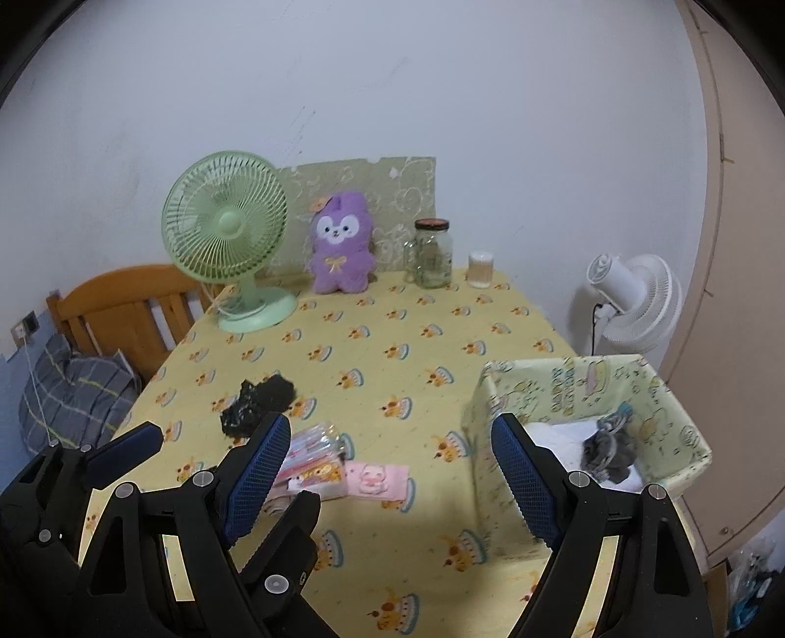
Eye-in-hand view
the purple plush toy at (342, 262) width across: 0.118 metres
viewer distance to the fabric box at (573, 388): 0.259 metres
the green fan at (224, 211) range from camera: 0.367 metres
